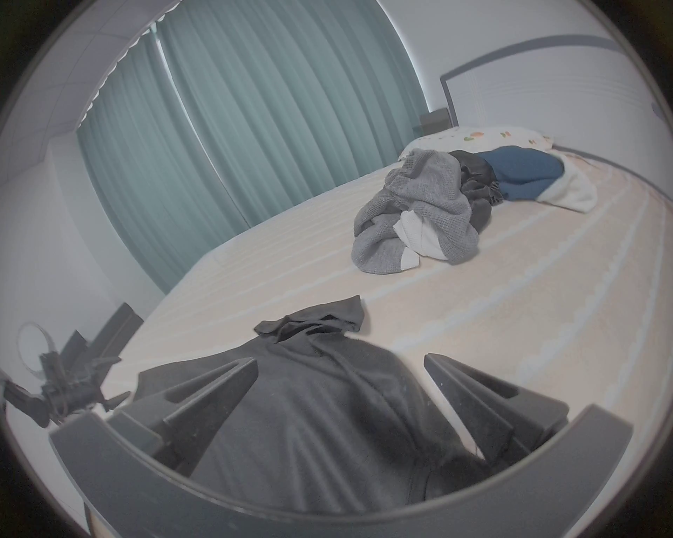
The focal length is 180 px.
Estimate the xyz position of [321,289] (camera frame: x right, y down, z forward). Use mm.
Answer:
(-22, 31, 277)

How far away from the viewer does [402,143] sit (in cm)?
122.1

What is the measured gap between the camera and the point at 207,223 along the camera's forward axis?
4.559 feet

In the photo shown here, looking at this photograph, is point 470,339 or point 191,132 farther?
point 191,132

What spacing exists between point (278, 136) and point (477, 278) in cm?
144.8

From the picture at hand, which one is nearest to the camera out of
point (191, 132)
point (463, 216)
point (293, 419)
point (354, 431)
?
point (354, 431)

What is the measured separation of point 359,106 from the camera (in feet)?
3.31

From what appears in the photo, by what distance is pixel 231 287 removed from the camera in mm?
440

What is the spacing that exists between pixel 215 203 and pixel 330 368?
1656 millimetres

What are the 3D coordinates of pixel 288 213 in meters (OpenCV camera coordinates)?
(-0.258, -0.304, 0.957)

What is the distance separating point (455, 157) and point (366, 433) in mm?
427

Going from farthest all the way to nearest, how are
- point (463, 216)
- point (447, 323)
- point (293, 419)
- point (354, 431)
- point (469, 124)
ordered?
1. point (469, 124)
2. point (463, 216)
3. point (447, 323)
4. point (293, 419)
5. point (354, 431)

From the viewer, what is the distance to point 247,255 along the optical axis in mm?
616

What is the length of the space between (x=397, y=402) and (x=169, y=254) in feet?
7.59

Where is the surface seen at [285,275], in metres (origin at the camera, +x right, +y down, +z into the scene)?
(-0.103, 0.012, 0.367)

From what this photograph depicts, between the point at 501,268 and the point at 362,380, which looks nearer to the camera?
the point at 362,380

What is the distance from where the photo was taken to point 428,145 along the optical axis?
686mm

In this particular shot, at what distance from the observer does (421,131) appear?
114.3 cm

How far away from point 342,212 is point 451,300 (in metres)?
0.44

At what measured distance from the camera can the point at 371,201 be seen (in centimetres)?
32.0

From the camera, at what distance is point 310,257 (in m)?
0.38

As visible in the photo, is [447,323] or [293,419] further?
[447,323]

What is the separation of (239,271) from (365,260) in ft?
1.37
